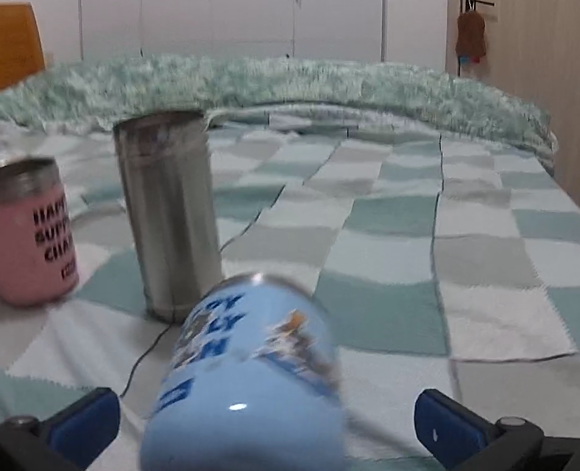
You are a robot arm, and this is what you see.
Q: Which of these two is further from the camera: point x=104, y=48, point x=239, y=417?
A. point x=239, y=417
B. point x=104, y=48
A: B
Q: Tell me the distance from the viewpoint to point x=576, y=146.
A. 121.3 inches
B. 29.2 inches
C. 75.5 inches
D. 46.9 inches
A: C
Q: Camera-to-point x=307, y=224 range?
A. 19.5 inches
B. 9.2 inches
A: A
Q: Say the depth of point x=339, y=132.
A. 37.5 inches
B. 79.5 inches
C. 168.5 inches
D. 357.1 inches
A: A
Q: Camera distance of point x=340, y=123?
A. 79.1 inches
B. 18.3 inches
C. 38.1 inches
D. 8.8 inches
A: C
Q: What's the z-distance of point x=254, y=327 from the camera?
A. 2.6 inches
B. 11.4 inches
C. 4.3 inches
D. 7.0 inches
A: D
